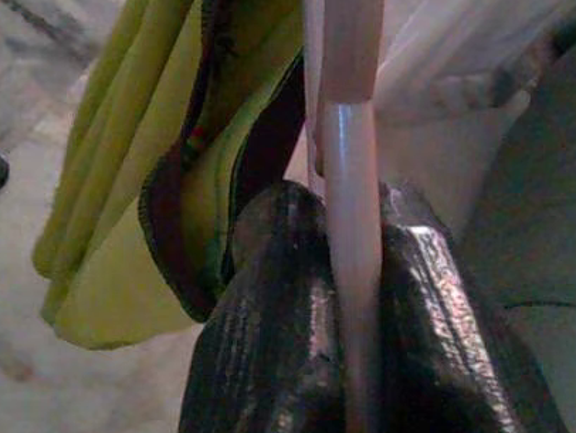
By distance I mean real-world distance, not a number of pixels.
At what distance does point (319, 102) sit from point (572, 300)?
54.9 centimetres

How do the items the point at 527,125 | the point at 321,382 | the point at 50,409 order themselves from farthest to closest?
the point at 527,125 > the point at 50,409 > the point at 321,382

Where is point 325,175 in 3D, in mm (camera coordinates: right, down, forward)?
(5, -5, 70)

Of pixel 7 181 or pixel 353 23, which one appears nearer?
pixel 353 23

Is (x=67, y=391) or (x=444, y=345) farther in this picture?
(x=67, y=391)

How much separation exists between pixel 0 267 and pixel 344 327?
0.744 m

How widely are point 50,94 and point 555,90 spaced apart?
2.443 ft

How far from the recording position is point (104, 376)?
0.724 metres

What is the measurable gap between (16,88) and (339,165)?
83.4cm

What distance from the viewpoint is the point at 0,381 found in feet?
2.241

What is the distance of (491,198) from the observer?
2.723 feet

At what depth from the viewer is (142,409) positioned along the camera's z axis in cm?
72.8

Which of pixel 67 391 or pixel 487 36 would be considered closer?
pixel 67 391

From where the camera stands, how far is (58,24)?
841 millimetres

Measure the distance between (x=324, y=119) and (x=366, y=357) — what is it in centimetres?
2.9

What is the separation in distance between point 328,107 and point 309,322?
0.088 feet

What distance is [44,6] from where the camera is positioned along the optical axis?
842 mm

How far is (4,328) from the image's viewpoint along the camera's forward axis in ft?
2.293

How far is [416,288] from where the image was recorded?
0.064m

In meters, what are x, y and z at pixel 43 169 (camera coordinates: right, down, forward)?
(-0.329, -0.063, 0.767)

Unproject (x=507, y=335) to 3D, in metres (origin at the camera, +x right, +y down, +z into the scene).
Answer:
(0.024, 0.013, 0.062)

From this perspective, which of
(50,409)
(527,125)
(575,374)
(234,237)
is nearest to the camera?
(234,237)

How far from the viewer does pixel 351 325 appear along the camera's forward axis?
0.067 m
